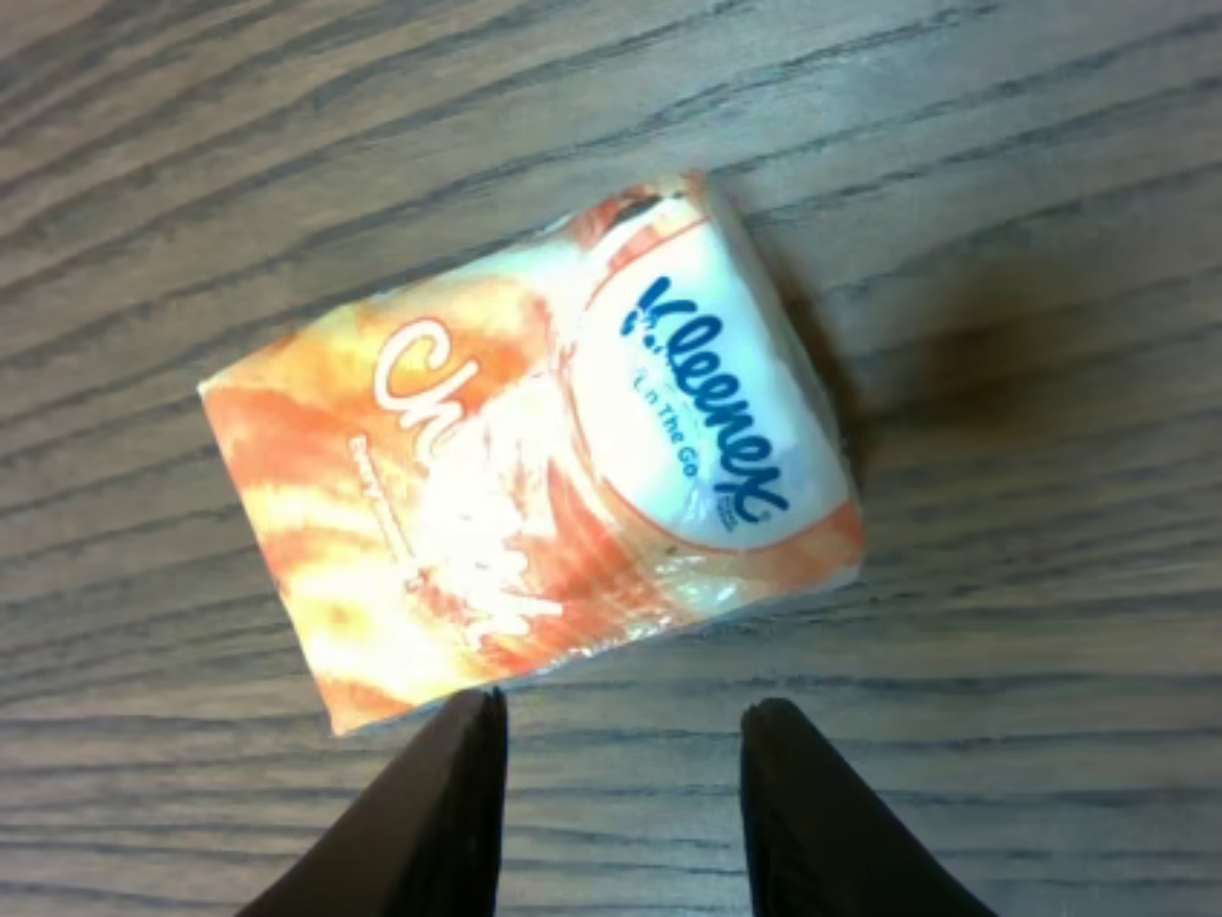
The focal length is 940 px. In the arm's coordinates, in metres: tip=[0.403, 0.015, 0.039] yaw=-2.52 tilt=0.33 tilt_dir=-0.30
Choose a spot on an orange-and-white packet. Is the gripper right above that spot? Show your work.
Orange-and-white packet: pixel (537, 471)
Going straight down, the gripper lands at: (662, 658)
Offset right in the image ≈ -0.015 m
Offset up in the image ≈ 0.024 m
Image right, in the arm's axes = (cos(yaw), sin(yaw)) = (cos(-2.52), sin(-2.52)) = (-0.813, -0.582)
Image up, in the arm's axes = (-sin(yaw), cos(yaw)) = (0.582, -0.813)
Move = offset right × image right + offset up × image up = -0.015 × (-0.813, -0.582) + 0.024 × (0.582, -0.813) = (0.026, -0.011) m
New position = tip + move = (0.403, 0.015) + (0.026, -0.011) = (0.429, 0.004) m
Length of the move = √(0.026² + (-0.011)²) = 0.028 m
Lined up (within 0.02 m)? 0.028 ≥ 0.02, so no
